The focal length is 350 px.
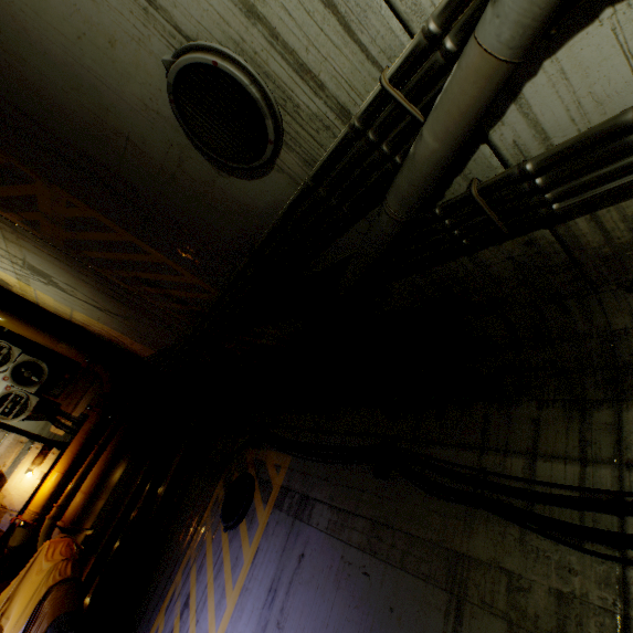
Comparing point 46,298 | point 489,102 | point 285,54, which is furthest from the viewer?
point 46,298

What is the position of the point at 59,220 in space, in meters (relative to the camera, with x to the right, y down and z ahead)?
(-3.51, -1.31, 4.98)

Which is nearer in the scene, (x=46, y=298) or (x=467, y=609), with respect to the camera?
(x=467, y=609)

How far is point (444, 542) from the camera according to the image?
2.86 metres

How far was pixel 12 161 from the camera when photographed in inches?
162

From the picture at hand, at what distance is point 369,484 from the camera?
381 cm

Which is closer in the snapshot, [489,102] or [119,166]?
[489,102]

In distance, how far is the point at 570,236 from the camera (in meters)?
2.30

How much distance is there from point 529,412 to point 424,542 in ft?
4.70

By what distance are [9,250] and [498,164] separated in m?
8.39

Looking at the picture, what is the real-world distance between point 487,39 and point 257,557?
17.9ft

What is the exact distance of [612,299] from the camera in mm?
2580

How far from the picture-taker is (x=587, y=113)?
1.71 m

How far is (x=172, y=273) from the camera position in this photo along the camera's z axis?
201 inches

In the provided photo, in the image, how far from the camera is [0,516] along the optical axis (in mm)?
8876

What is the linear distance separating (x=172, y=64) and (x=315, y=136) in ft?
3.24

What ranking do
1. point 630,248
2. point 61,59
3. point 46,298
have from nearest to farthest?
point 630,248 < point 61,59 < point 46,298

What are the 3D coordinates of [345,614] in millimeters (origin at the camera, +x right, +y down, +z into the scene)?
(268, 2726, 3193)

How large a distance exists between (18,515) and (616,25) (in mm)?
13534

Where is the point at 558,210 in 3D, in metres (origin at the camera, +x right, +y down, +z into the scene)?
(1.44, -0.63, 2.06)

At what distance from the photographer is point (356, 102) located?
2.10 meters

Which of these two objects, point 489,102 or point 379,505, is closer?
point 489,102

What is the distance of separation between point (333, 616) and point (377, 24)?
452 cm
